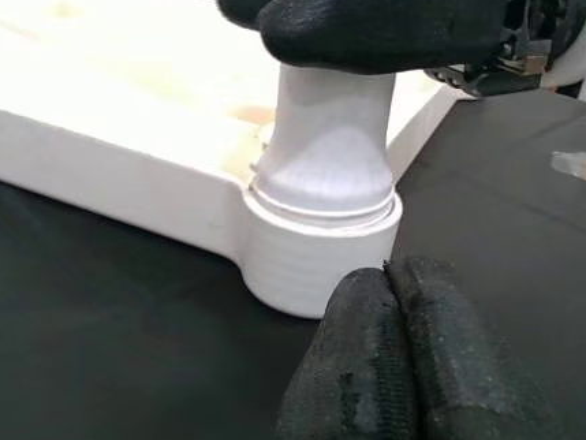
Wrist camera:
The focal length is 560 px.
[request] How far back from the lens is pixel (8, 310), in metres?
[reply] 0.216 m or so.
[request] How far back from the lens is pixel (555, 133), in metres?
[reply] 0.471 m or so.
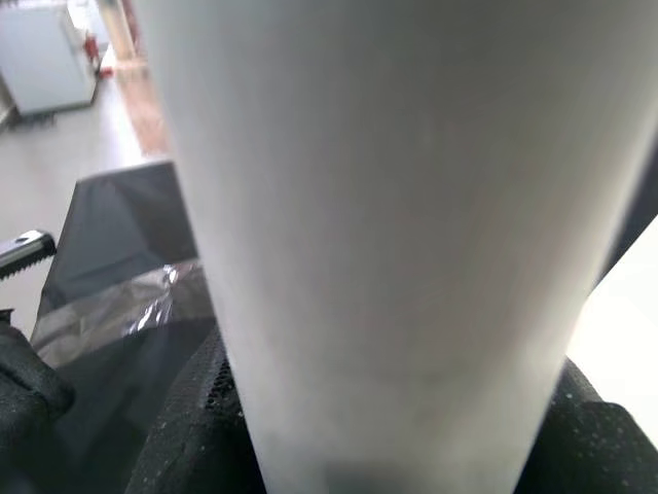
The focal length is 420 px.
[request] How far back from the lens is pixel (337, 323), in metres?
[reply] 0.050 m or so.
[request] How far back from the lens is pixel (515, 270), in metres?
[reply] 0.048 m or so.
